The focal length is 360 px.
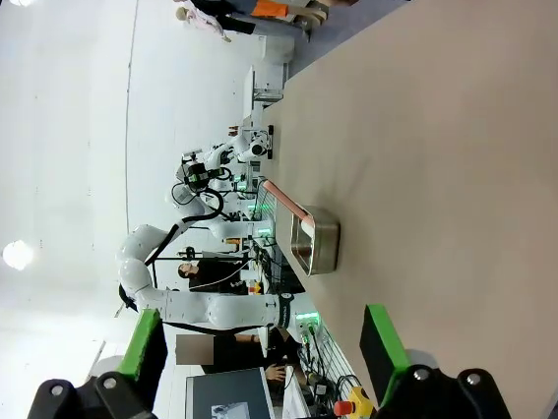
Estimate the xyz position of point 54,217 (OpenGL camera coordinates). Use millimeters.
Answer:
(-3110, -93, -4284)

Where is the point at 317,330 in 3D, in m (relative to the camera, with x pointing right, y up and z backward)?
(0.134, -0.419, -1.182)

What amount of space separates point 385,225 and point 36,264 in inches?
207.53

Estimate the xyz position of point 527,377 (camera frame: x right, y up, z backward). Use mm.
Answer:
(212, -139, -227)

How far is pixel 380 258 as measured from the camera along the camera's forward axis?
52.0 centimetres

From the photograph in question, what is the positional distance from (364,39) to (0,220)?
5.318 m

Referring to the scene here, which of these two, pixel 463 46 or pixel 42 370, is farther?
pixel 42 370

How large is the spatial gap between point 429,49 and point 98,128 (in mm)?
4777

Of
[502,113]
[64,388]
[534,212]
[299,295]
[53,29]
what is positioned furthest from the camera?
[53,29]

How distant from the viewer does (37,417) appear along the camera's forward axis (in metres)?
0.066

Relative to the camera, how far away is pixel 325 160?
2.622ft

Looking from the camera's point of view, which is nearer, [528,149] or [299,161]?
[528,149]

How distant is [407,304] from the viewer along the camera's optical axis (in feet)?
1.426

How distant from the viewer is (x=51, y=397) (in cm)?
7.4

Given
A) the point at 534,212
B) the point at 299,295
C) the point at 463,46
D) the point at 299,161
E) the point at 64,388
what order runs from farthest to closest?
the point at 299,295 > the point at 299,161 > the point at 463,46 > the point at 534,212 > the point at 64,388

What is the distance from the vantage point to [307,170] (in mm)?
943

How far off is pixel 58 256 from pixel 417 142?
520.6 centimetres

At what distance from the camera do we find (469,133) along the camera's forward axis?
32.7cm

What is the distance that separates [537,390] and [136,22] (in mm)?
5260

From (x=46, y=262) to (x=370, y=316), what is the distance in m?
5.418

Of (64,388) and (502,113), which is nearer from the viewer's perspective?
(64,388)

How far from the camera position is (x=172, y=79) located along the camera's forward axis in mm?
4518

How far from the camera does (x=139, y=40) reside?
13.889ft
